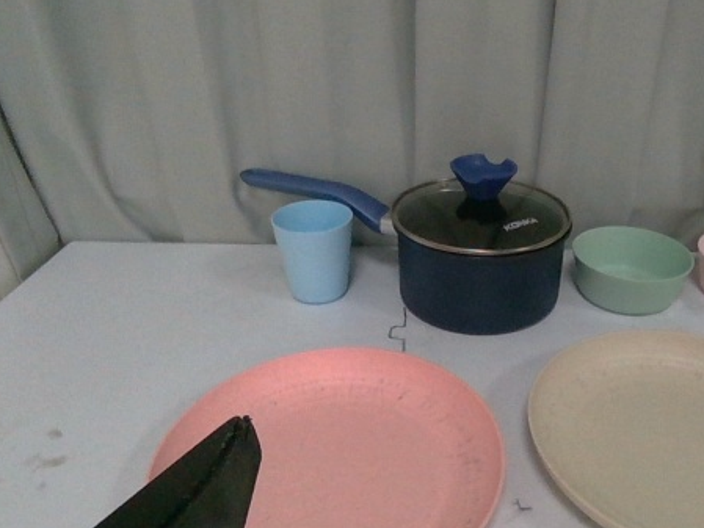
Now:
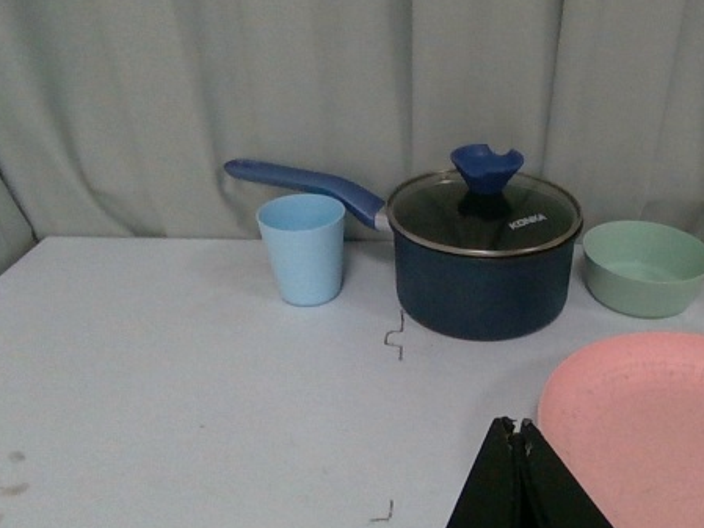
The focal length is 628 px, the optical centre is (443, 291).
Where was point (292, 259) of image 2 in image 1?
[303, 259]
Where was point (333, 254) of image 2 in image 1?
[341, 256]
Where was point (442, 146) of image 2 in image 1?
[443, 156]
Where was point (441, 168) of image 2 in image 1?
[441, 177]
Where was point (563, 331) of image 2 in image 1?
[555, 327]
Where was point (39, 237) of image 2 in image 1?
[65, 241]
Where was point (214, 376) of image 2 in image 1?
[231, 366]
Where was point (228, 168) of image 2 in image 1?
[243, 176]
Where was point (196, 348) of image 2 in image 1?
[215, 341]
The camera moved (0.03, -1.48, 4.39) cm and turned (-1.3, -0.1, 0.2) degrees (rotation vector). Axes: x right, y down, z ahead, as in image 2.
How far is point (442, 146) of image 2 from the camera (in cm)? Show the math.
Match in image 1: (443, 156)
Lens distortion: small
Without the rotation = (443, 156) rotated by (1.3, 0.1, -0.2) degrees = (444, 141)
Parallax in y = 141 - 146 = -5 px, too small to triangulate
Depth ≈ 58.7 cm
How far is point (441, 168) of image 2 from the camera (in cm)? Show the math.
Match in image 1: (441, 177)
Lens distortion: small
Without the rotation = (441, 177) rotated by (1.3, 0.1, -0.2) degrees = (442, 162)
Parallax in y = 162 - 168 = -6 px, too small to triangulate
Depth ≈ 60.1 cm
